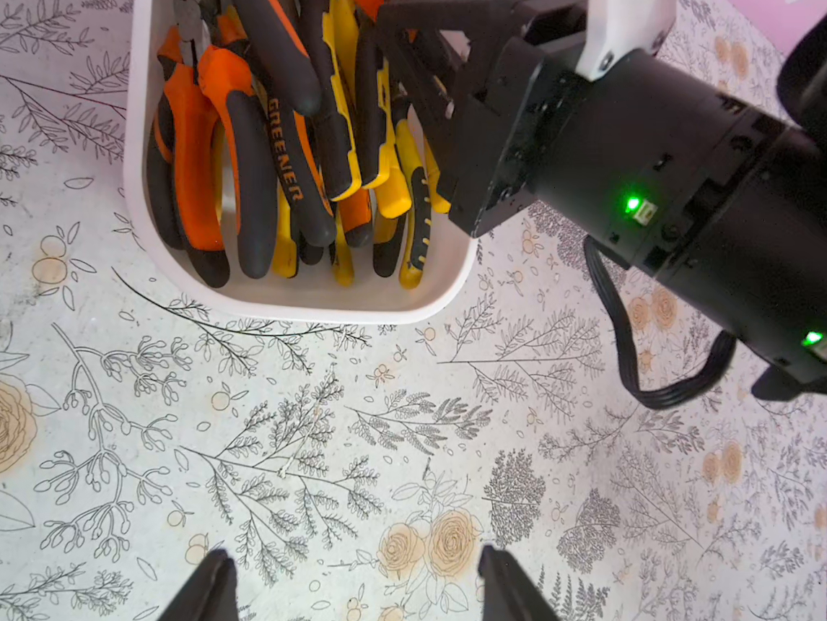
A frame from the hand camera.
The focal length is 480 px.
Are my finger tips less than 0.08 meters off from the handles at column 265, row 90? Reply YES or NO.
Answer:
NO
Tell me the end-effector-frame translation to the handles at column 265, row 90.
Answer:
0.048 meters left / 0.066 meters up / 0.166 meters forward
